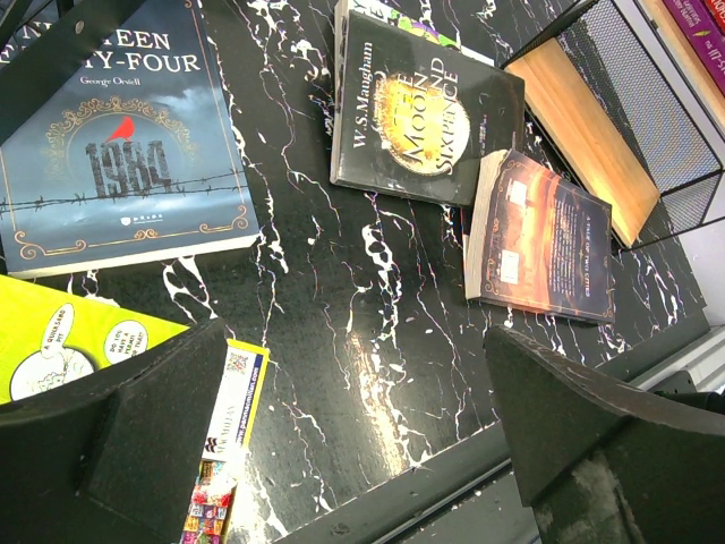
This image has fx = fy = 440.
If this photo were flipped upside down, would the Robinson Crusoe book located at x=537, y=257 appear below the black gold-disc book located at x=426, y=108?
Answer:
No.
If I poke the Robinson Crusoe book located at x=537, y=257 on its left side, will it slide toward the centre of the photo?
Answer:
No.
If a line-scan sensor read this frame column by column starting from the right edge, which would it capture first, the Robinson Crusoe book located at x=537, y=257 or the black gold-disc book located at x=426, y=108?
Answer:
The Robinson Crusoe book.
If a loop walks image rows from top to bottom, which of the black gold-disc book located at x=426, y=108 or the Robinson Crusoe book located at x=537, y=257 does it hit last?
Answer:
The Robinson Crusoe book.
